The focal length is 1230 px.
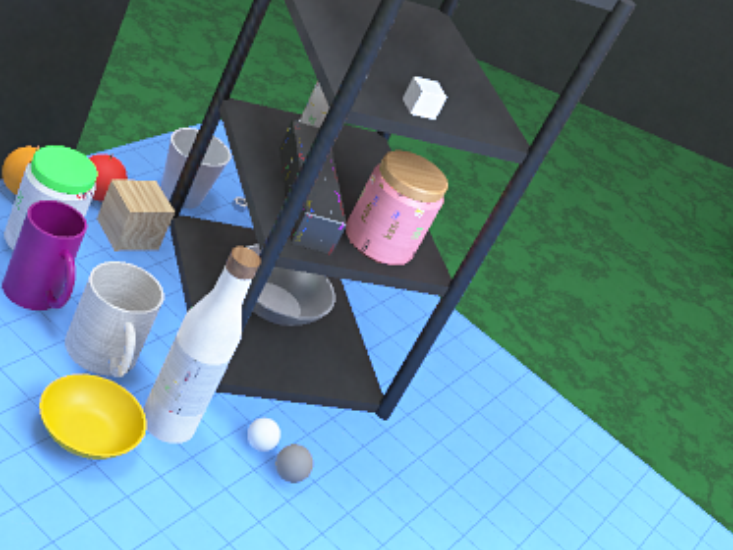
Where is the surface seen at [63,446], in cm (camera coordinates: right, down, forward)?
(-29.1, 16.5, 119.4)

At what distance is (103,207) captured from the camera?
1.51 metres

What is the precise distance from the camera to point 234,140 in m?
1.42

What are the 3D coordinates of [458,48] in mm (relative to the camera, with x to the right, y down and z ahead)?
(107, -261, 1411)

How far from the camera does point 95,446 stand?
1236mm

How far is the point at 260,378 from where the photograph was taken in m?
1.41

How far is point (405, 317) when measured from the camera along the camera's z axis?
1.65m

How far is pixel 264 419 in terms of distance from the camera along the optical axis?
1.33m

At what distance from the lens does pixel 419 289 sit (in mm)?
1354

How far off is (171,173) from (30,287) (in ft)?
1.05

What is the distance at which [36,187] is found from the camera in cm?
135.6

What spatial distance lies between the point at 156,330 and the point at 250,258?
10.67 inches

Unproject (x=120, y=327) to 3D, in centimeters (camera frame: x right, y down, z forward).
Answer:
(-25.6, 5.4, 128.4)

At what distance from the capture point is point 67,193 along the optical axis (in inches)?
53.55
